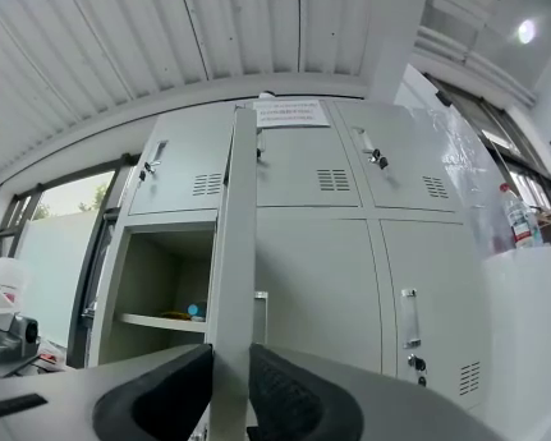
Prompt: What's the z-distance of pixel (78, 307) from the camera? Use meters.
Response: 0.790 m

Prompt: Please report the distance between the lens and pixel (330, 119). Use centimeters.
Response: 56.3 cm

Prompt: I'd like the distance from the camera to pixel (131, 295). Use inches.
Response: 14.6 in

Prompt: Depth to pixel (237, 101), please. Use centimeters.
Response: 61.3 cm

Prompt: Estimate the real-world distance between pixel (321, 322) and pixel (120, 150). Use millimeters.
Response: 2115 mm

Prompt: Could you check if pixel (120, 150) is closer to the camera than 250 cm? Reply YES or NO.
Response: YES

